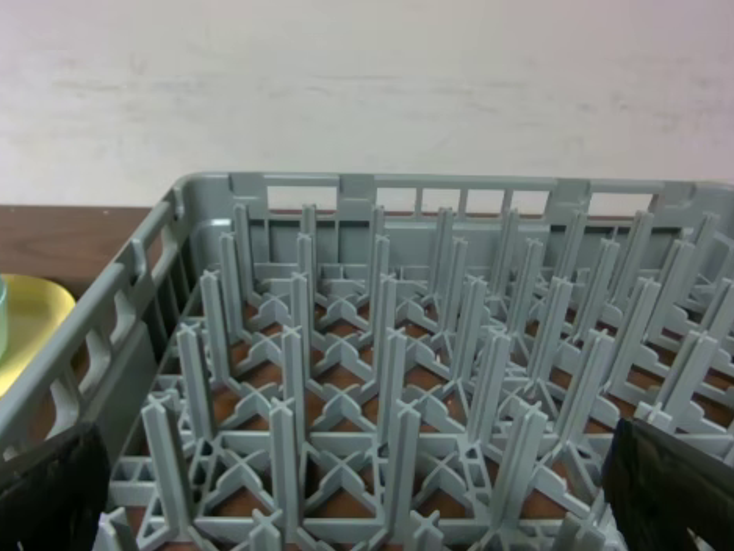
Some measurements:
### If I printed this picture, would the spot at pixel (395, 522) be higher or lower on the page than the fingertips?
lower

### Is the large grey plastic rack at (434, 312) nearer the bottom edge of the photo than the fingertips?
no

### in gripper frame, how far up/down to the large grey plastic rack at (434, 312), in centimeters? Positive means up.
-13.0

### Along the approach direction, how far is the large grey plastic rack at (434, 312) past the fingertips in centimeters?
30.5

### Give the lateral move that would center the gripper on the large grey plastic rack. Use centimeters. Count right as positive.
7.0

